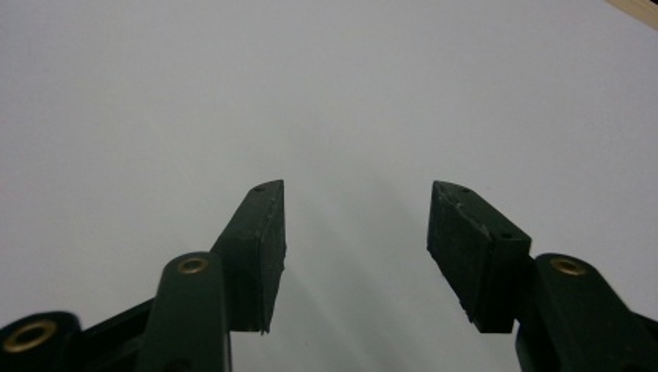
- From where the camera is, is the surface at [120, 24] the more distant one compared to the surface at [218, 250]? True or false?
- True.
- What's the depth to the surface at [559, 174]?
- 8 inches.
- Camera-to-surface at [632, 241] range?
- 8 inches.
